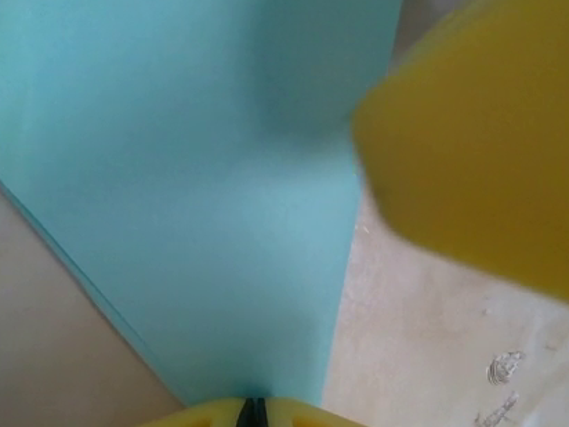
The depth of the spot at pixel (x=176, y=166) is 3.3 in.
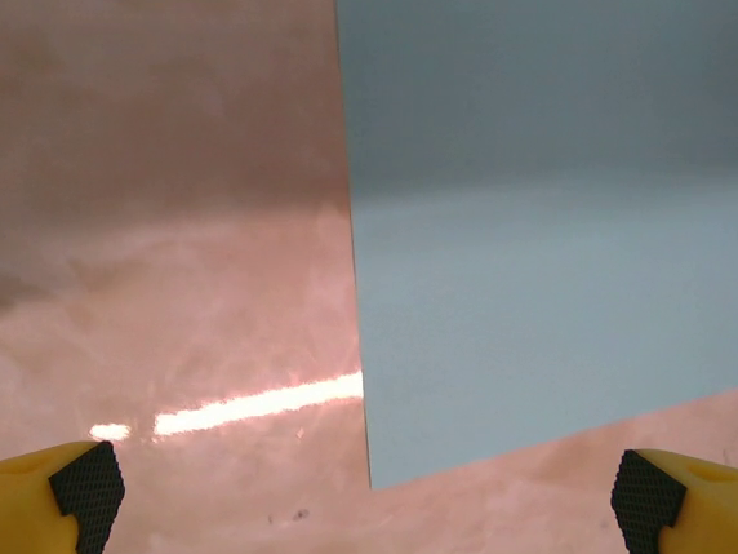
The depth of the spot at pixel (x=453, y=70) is 5.7 in.
